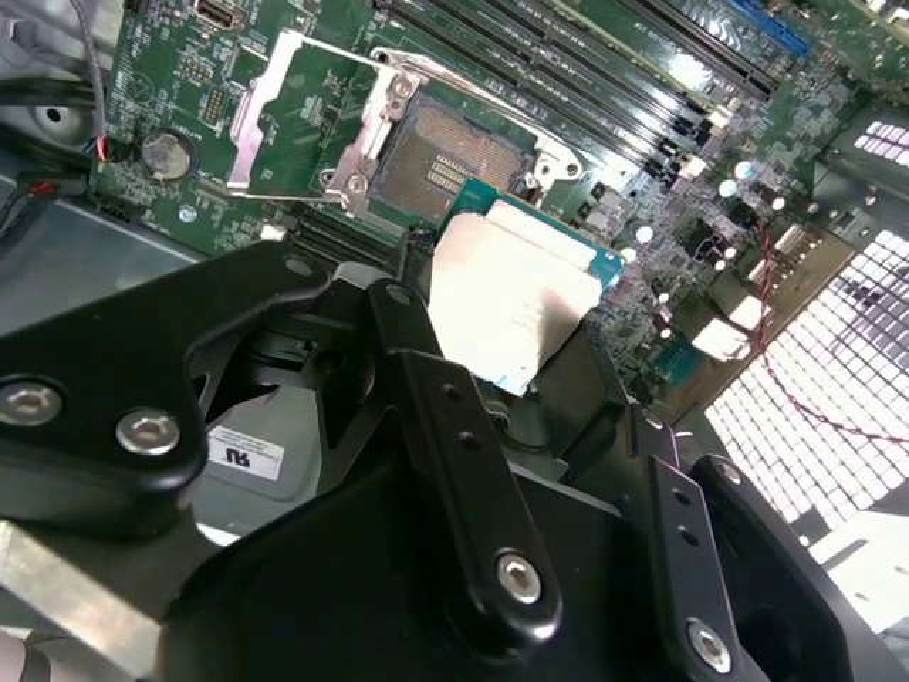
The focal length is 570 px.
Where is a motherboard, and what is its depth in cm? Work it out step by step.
Position in the image: (663, 127)
Edges: (94, 190), (811, 190)
Apparent span = 811 - 94 = 717 px
True span ≈ 33.1 cm
Distance from the camera = focal length × true span / apparent span = 570 × 33.1 / 717 = 26.3 cm
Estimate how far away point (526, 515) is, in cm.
7.3
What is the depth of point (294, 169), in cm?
25.1
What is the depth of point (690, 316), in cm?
27.9
